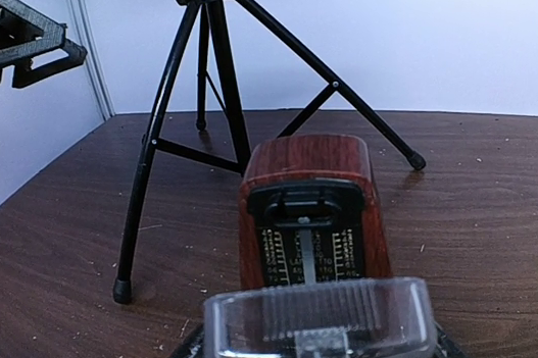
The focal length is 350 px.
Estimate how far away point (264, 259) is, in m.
0.10
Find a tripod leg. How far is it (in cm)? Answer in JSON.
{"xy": [121, 292], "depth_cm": 27.7}
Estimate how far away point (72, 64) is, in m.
0.26
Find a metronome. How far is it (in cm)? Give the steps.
Position in the image: (310, 218)
Endpoints: (240, 215), (379, 203)
Span in pixels = √((379 − 240)² + (215 − 203)²) = 140 px
Physical span ≈ 4.1 cm
Distance from the camera = focal length × physical span / span in pixels = 350 × 4.1 / 140 = 10.2 cm
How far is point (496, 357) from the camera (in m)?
0.21
